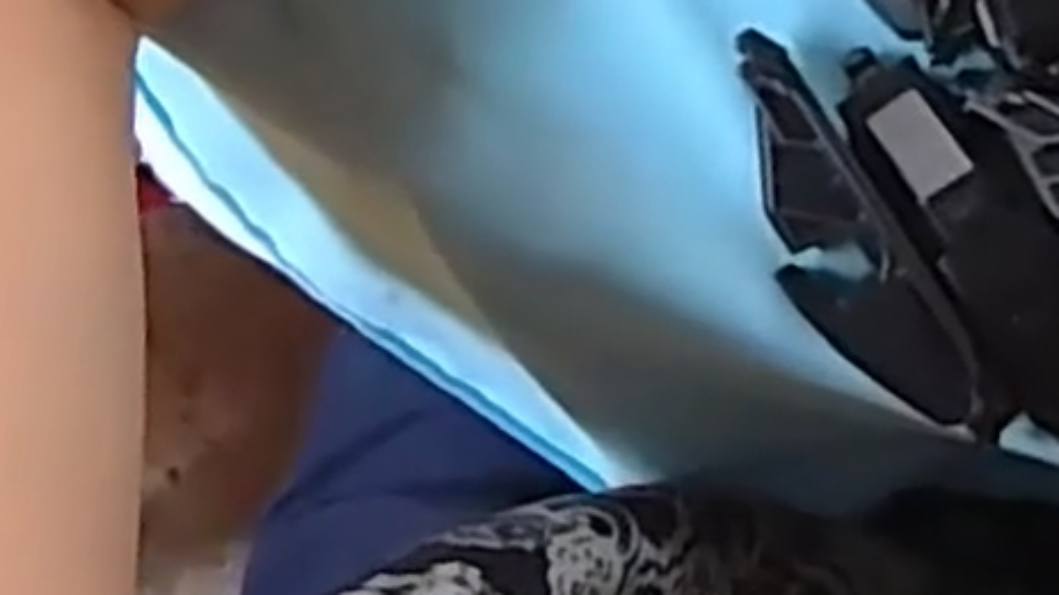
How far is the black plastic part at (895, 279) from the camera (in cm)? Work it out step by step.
Edges: (738, 49), (997, 431)
True size ≈ 8.1 cm
Size in pixels = √((997 - 738)² + (431 - 49)²) = 462 px
Focal length ≈ 1630 px
Distance = focal length × true size / size in pixels = 1630 × 8.1 / 462 = 28.6 cm
